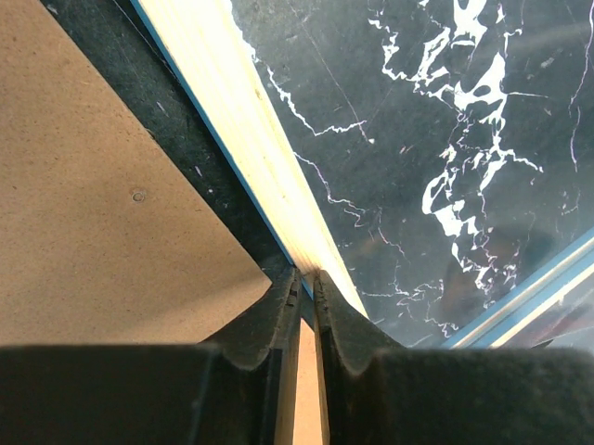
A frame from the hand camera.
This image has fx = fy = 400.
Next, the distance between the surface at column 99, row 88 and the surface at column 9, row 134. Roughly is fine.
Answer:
It's about 2 centimetres.
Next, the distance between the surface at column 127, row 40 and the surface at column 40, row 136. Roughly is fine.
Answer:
It's about 3 centimetres.
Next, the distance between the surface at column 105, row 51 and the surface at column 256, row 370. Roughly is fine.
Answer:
It's about 9 centimetres.
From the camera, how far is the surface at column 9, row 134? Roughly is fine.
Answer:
It's roughly 9 centimetres from the lens.
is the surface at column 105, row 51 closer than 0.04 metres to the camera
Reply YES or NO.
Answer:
NO
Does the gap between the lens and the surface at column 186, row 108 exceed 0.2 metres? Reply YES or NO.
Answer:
NO
